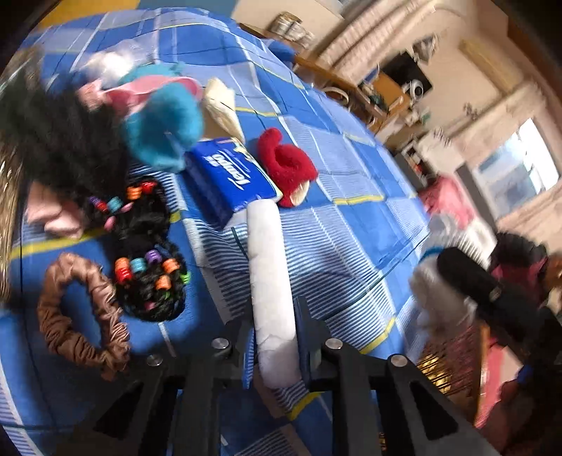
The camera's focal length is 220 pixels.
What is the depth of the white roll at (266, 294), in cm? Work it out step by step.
Physical size ≈ 1.9 cm
Opposite edges: (251, 297), (291, 290)
Size in the image = √((291 - 251)² + (297 - 290)²) = 41 px
Depth = focal length · physical size / size in the image = 220 · 1.9 / 41 = 10.2 cm
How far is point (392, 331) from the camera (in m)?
0.203
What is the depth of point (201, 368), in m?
0.061
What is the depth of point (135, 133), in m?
0.085
